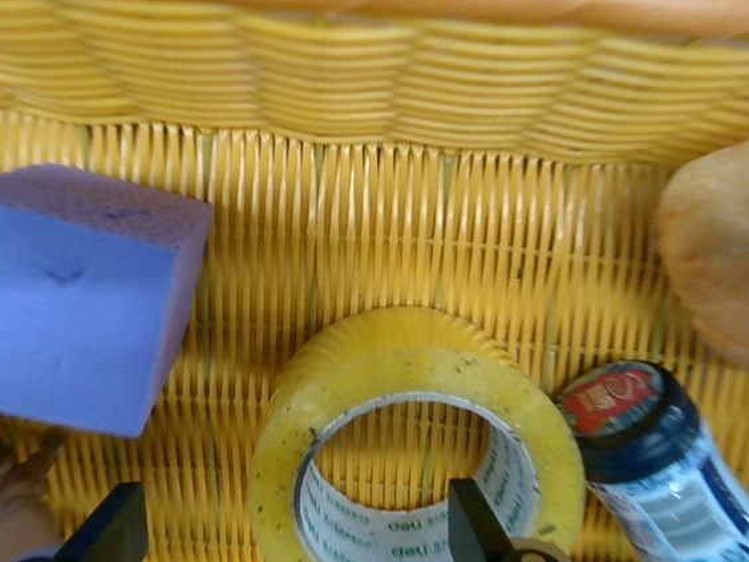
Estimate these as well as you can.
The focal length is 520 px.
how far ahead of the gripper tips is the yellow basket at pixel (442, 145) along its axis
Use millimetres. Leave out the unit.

29

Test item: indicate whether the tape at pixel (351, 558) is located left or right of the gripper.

right

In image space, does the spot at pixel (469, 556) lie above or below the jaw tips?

below

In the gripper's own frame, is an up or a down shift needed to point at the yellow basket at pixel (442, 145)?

up

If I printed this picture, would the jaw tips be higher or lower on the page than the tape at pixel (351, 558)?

higher

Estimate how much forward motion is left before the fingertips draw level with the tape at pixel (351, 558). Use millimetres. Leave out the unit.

26

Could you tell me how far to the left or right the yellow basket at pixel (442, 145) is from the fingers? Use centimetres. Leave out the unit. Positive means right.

5.0

